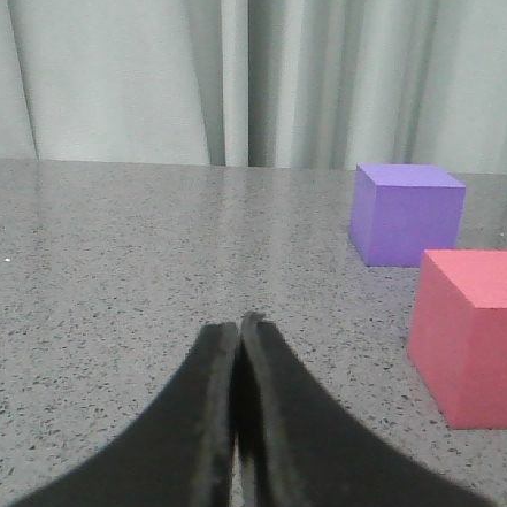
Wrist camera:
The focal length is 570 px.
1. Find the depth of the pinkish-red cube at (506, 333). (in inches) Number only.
9.0
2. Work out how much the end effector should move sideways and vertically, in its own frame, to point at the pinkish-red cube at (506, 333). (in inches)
4.3 to the right and 1.8 down
